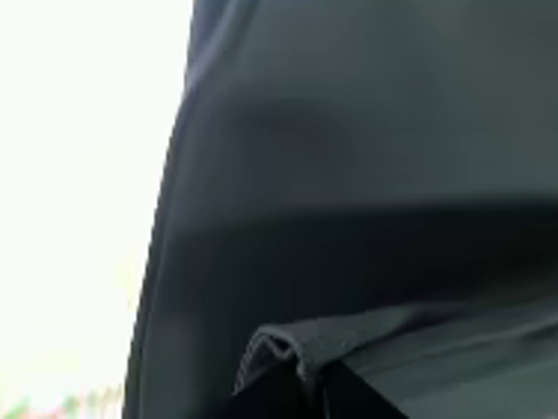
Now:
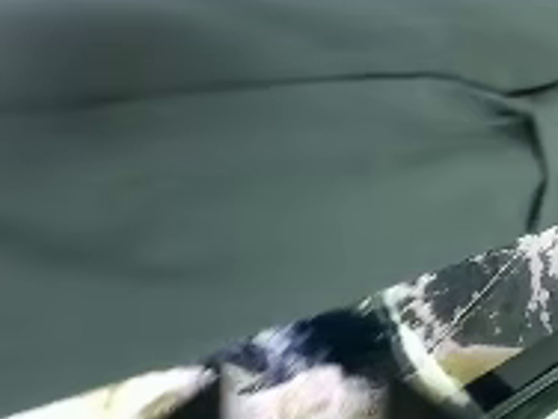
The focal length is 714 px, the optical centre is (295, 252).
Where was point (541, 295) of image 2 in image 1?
out of view
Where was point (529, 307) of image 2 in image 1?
out of view
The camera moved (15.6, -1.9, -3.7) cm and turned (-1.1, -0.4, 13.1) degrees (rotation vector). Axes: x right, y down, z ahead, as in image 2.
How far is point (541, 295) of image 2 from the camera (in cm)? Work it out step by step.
Same point in image 1: out of view, so can't triangulate
Depth ≈ 58.1 cm
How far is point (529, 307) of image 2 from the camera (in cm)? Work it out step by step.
Same point in image 1: out of view, so can't triangulate
Depth ≈ 57.4 cm
